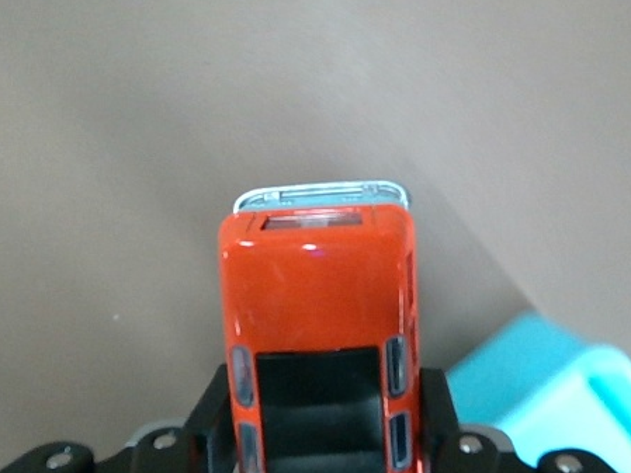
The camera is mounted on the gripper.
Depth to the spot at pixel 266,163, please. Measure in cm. 32.1 cm
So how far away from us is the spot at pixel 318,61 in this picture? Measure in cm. 31.2 cm
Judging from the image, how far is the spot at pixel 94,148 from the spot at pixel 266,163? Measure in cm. 10.0 cm
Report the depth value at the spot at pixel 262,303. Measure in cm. 13.2 cm
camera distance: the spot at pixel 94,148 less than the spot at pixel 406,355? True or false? false
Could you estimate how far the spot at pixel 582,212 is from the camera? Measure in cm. 31.2 cm
